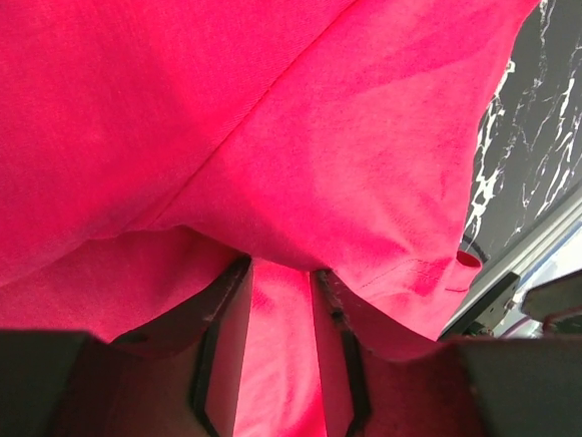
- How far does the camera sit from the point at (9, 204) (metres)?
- 0.086 m
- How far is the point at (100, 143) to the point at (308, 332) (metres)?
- 0.138 m
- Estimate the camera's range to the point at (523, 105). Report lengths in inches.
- 9.7 in
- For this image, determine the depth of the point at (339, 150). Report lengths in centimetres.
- 14.0 cm
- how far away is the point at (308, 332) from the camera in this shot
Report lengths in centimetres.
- 19.5 cm
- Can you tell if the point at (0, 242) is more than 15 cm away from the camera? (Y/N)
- N
